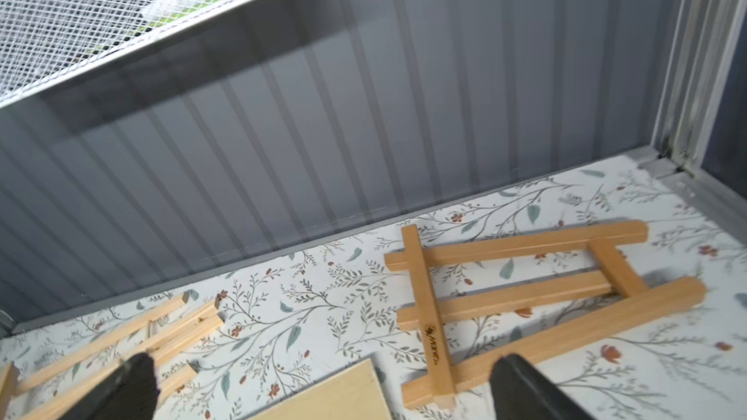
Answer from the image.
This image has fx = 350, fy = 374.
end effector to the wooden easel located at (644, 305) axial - 16.9 centimeters
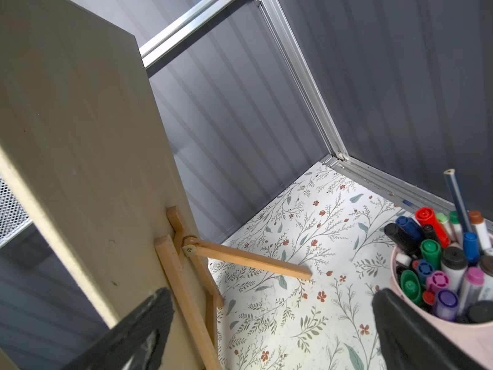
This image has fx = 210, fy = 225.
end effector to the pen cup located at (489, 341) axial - 3.1 centimeters
